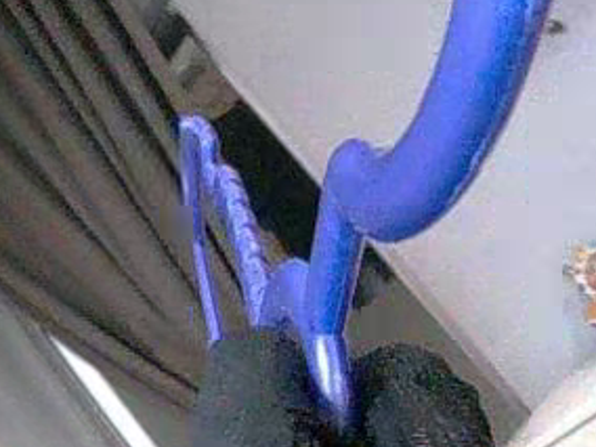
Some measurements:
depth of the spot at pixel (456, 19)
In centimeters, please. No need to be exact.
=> I'd estimate 6 cm.
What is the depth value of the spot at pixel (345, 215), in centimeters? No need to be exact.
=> Maybe 8 cm.
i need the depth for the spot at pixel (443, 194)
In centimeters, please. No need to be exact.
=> Its depth is about 7 cm.
